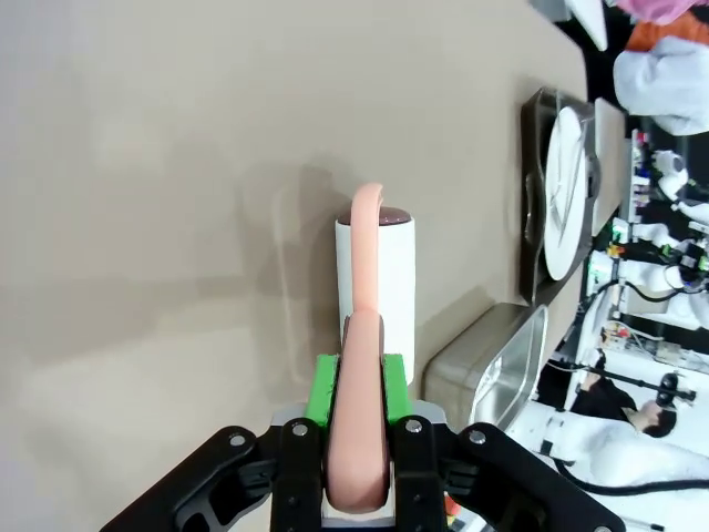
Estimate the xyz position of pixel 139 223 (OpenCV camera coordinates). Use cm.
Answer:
(-8.8, -2.0, 14.9)

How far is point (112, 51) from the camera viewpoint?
0.122m

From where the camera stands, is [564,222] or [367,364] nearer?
[367,364]

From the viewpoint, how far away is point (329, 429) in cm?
11.4

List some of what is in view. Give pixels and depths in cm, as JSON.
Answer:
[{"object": "roller", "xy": [397, 290], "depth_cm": 20.5}]

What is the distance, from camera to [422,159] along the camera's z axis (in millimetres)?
285

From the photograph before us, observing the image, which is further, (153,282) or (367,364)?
(153,282)

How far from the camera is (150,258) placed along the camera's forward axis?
0.509ft

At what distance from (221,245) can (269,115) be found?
6.8 cm

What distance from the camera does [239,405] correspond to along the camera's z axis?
0.663ft

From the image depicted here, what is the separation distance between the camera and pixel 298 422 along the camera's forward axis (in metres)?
0.110

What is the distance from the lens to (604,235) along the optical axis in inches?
72.55

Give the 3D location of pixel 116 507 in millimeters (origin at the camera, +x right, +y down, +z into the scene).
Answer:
(-118, 117, 151)

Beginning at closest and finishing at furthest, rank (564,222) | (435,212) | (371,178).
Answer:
1. (371,178)
2. (435,212)
3. (564,222)

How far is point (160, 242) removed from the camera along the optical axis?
158 millimetres

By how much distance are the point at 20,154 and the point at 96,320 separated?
0.074 metres

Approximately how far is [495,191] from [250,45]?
295 millimetres

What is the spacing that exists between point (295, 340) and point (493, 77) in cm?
31.8
